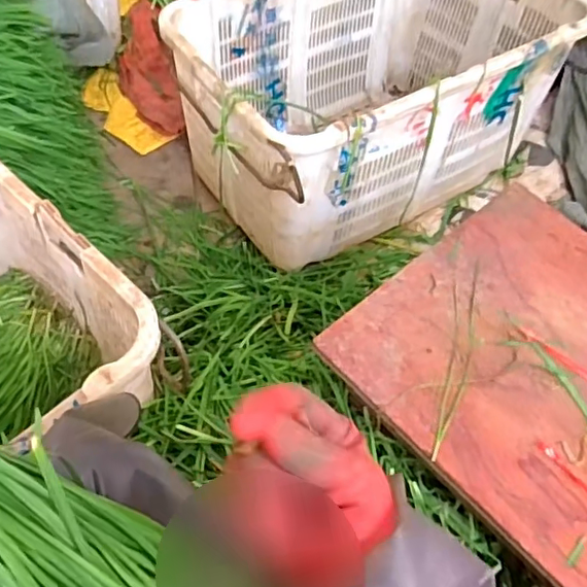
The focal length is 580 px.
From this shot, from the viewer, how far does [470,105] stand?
1.102 meters

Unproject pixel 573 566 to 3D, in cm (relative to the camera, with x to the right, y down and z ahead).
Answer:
(25.6, 25.5, 56.1)

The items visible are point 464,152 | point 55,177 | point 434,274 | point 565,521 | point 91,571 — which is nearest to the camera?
point 91,571

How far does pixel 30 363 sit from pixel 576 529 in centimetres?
76.9

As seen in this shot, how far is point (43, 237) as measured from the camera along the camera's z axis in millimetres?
803

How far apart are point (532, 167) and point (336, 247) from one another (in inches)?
20.15

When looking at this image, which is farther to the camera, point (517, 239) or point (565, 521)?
point (517, 239)

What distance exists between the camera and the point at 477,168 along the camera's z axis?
4.366 feet

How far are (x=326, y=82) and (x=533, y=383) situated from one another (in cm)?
104.3

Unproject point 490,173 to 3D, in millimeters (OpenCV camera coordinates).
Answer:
(422, -257, 1373)

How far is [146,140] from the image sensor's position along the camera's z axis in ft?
4.544

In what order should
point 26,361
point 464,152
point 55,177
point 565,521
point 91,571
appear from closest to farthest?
point 91,571 → point 565,521 → point 26,361 → point 55,177 → point 464,152

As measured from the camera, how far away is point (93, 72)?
58.95 inches

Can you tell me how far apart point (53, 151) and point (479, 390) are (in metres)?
0.829

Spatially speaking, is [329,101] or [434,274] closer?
[434,274]

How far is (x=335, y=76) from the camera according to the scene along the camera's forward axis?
149.9cm

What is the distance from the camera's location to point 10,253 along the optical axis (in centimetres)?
95.6

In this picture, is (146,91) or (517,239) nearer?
(517,239)

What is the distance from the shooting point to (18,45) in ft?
3.287

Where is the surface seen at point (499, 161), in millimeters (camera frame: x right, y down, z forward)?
(434, -279, 1353)

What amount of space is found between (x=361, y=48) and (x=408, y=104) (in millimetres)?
605

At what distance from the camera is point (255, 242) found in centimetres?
120.6

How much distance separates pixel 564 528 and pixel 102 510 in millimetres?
457
